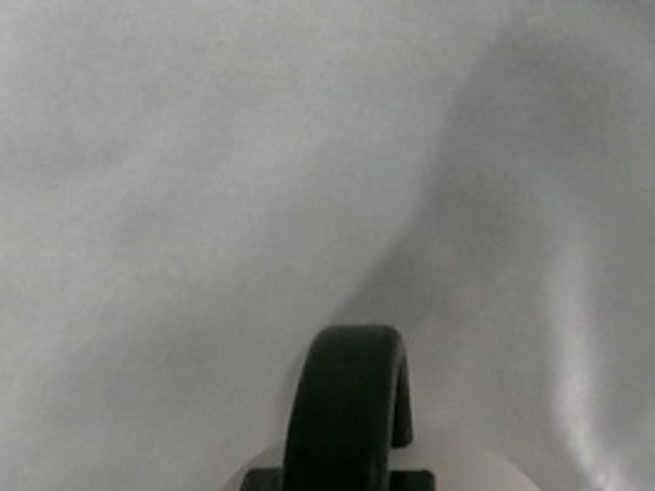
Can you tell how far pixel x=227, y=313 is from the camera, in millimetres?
238

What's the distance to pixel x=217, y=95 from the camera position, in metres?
0.21

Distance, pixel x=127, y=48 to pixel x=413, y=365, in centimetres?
10

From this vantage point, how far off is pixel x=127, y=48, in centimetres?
21

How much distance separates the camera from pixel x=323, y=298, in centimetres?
23

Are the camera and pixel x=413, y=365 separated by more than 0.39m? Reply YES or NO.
NO.

